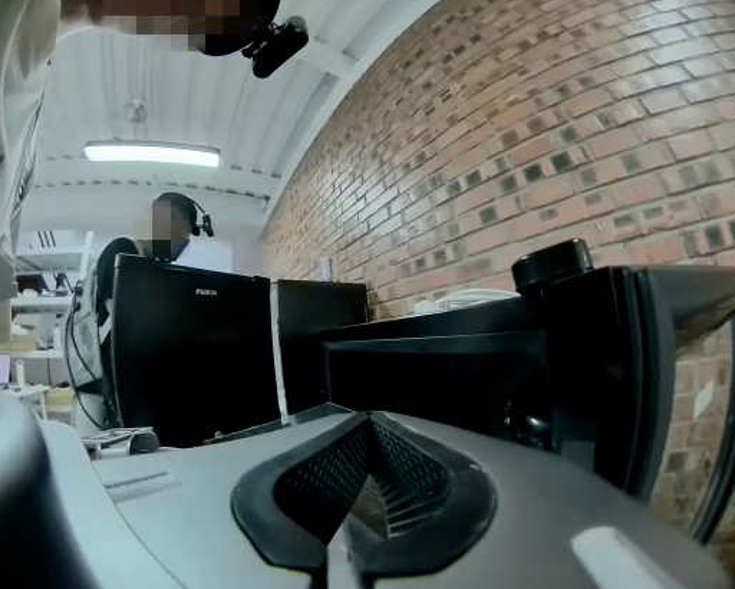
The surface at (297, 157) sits 167.6 centimeters from the camera.
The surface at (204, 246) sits 234.4 centimeters from the camera.
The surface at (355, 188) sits 96.1 centimeters from the camera.
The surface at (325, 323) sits 71.9 centimeters from the camera.
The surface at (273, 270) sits 212.5 centimeters from the camera.
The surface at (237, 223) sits 245.0 centimeters from the camera.
